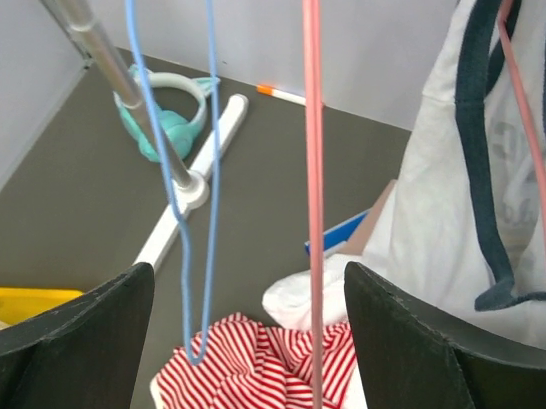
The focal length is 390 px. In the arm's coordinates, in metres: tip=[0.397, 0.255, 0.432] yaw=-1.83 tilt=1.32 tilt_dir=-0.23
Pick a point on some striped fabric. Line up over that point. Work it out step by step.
Striped fabric: at (241, 403)
Where the gripper would land: (292, 362)
Error right in the image ≈ -0.060 m
Error up in the image ≈ -0.047 m
Image right, in the arm's axes = (cos(yaw), sin(yaw)) = (cos(-1.83), sin(-1.83)) = (-0.256, -0.967)
Image up, in the arm's axes = (-sin(yaw), cos(yaw)) = (0.967, -0.256)
Move = error right × image right + error up × image up = -0.060 × (-0.256, -0.967) + (-0.047) × (0.967, -0.256) = (-0.030, 0.070) m
New position = tip + move = (0.397, 0.255) + (-0.030, 0.070) = (0.367, 0.325) m
Distance to move = √((-0.030)² + 0.070²) = 0.076 m
Already lined up (within 0.02 m)? 0.076 ≥ 0.02, so no
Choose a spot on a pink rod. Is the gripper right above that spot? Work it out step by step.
Pink rod: at (530, 131)
Where the gripper would land: (292, 362)
Error right in the image ≈ 0.149 m
Error up in the image ≈ 0.087 m
Image right, in the arm's axes = (cos(yaw), sin(yaw)) = (cos(-1.83), sin(-1.83)) = (-0.256, -0.967)
Image up, in the arm's axes = (-sin(yaw), cos(yaw)) = (0.967, -0.256)
Move = error right × image right + error up × image up = 0.149 × (-0.256, -0.967) + 0.087 × (0.967, -0.256) = (0.046, -0.166) m
New position = tip + move = (0.397, 0.255) + (0.046, -0.166) = (0.443, 0.089) m
Distance to move = √(0.046² + (-0.166)²) = 0.172 m
Lined up (within 0.02 m)? 0.172 ≥ 0.02, so no
